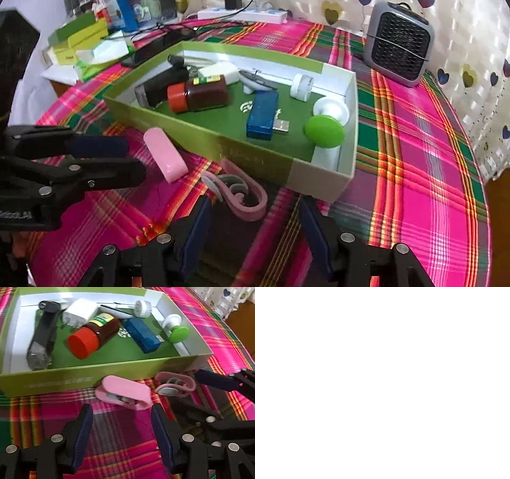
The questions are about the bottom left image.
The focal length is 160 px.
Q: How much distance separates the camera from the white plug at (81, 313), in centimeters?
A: Depth: 17.7 cm.
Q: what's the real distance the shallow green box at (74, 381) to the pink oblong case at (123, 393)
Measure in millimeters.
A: roughly 42 mm
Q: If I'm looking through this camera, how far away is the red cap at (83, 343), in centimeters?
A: 13.9 cm.
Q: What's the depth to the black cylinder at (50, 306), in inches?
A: It's 5.5 in away.
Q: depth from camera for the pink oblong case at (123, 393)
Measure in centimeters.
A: Close to 12.9 cm.
